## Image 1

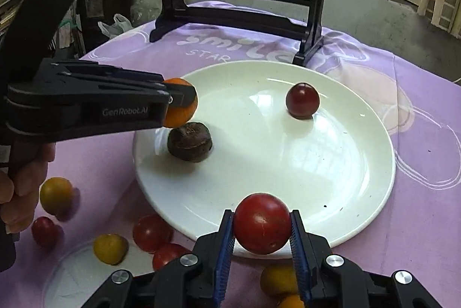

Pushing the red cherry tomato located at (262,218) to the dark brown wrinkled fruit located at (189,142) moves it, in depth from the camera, farther
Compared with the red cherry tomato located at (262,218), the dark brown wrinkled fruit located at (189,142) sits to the left in the photo.
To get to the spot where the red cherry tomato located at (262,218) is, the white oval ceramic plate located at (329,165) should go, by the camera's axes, 65 mm to the left, 21 mm down and 114 mm back.
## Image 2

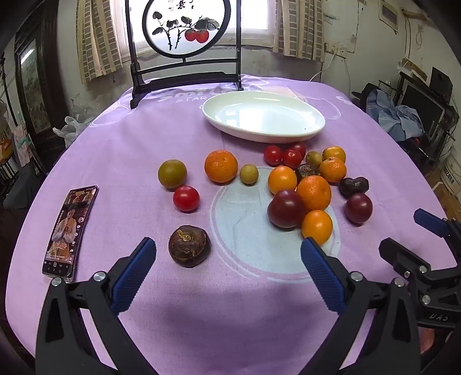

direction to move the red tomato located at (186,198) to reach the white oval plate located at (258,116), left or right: right
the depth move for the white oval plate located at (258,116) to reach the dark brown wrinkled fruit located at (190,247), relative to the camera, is closer
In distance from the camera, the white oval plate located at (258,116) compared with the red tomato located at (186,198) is farther.
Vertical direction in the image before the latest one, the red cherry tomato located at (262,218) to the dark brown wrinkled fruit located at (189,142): up.
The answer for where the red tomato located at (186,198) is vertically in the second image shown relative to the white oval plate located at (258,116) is down.
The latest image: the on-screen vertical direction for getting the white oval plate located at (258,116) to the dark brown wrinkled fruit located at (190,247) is down
